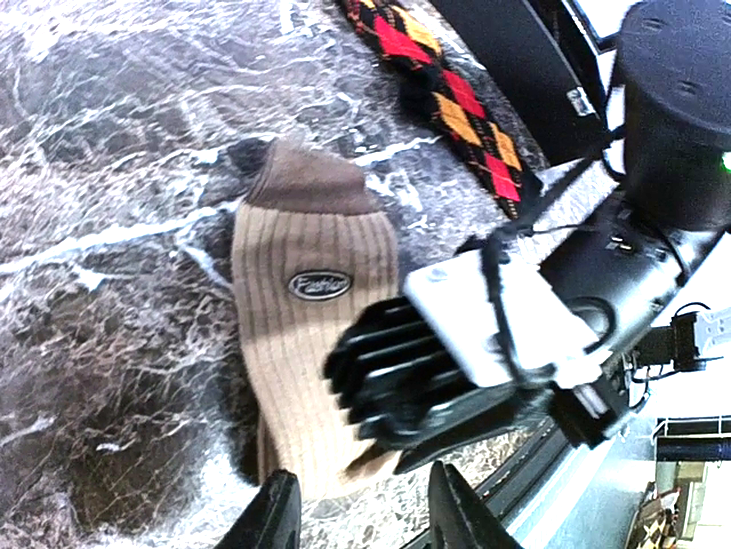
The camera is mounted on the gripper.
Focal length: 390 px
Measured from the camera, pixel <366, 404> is 8.8 centimetres away.
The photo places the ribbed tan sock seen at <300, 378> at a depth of 14.5 centimetres.
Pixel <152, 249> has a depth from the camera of 13.6 centimetres.
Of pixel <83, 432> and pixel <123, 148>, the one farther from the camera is pixel <123, 148>.
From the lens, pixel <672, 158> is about 8.6 centimetres away.
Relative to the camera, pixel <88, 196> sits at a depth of 12.2 centimetres.
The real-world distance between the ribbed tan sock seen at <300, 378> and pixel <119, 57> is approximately 15.9 centimetres.
